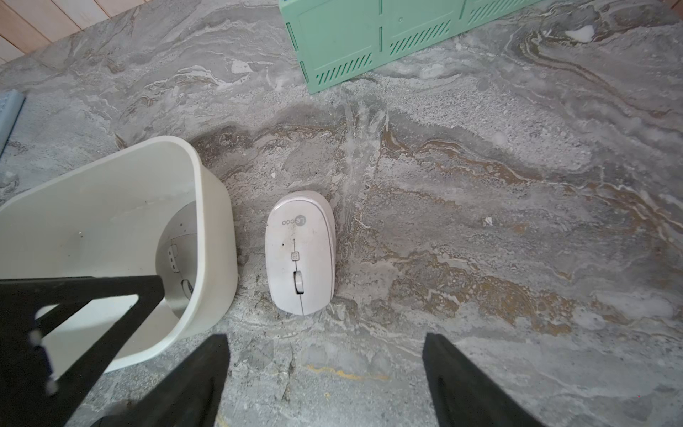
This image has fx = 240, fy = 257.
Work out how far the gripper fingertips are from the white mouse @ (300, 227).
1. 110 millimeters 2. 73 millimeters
1
